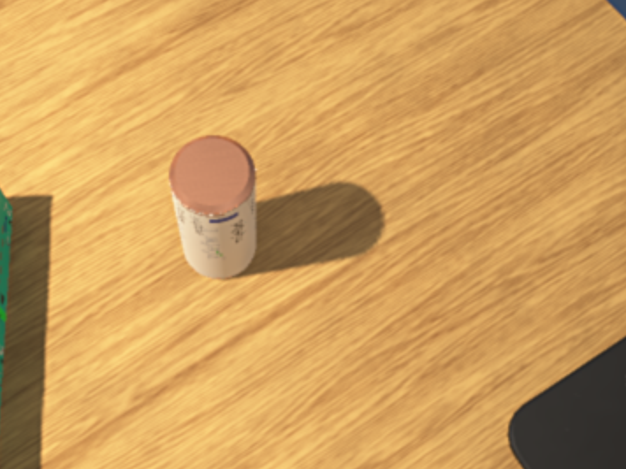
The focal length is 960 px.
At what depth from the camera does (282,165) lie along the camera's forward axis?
729 mm

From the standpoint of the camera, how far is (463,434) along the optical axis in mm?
666

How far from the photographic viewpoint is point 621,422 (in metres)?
0.67

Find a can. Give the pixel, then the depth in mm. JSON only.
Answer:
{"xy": [215, 204], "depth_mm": 571}

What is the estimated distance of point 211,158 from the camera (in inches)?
22.88

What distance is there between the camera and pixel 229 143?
586 millimetres

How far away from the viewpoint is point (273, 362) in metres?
0.68

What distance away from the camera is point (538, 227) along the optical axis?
2.371 feet
